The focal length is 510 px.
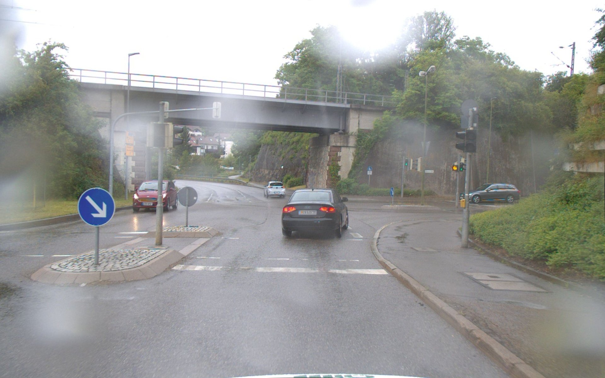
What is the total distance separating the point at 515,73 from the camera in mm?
45322

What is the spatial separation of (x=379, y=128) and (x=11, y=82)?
28.8 metres

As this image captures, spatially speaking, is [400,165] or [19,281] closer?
[19,281]

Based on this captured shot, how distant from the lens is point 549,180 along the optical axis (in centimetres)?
1709

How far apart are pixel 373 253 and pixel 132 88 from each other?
36.8 metres

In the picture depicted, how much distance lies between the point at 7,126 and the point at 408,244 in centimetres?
2866

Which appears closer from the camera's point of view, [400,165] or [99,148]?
[99,148]

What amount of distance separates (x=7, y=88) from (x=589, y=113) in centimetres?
3148

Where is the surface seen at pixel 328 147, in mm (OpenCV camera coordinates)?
(2065, -3539, 48976)

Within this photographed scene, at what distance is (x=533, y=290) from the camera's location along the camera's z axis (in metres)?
7.44

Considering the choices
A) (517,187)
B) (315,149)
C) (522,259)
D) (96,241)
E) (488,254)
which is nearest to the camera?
(522,259)

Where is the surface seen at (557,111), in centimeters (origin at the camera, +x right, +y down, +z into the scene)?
(2222, -634, 4518)

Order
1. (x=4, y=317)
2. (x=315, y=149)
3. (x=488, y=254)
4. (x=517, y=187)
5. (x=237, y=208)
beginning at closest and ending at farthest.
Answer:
1. (x=4, y=317)
2. (x=488, y=254)
3. (x=237, y=208)
4. (x=517, y=187)
5. (x=315, y=149)

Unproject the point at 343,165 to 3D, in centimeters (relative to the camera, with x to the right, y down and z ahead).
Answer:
(344, -184, 4826)

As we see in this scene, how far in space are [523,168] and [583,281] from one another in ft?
129

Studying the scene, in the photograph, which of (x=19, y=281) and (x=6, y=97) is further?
(x=6, y=97)

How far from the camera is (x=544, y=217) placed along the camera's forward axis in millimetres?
11123

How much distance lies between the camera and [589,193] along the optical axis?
1204cm

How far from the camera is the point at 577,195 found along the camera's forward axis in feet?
41.5

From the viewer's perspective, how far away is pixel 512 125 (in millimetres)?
44408

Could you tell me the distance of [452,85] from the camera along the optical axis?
43978 millimetres

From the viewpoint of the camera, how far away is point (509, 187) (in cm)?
3945

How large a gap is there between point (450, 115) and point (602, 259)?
3677 cm
